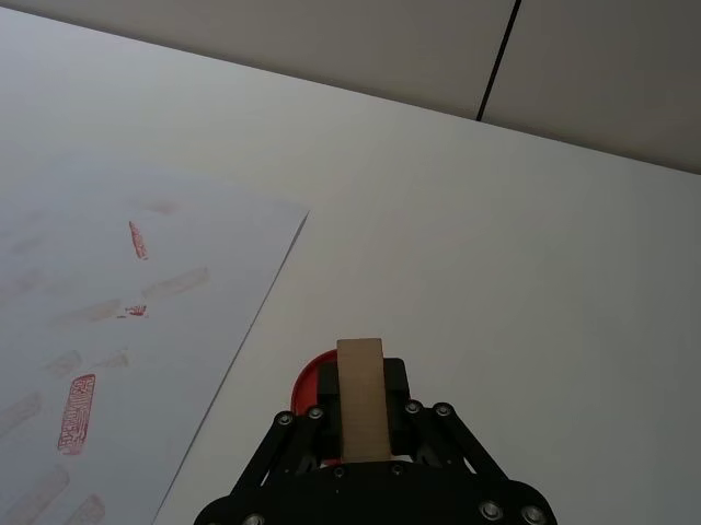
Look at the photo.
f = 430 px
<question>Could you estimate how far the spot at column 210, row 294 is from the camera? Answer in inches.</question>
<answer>11in</answer>
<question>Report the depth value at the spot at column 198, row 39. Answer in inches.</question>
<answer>17in</answer>
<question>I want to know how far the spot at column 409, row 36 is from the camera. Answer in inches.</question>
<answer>15in</answer>
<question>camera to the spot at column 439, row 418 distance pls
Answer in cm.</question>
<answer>14cm</answer>
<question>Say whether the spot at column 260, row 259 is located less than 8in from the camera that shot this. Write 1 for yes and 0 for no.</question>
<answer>0</answer>
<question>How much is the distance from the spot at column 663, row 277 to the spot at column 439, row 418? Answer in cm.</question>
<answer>27cm</answer>
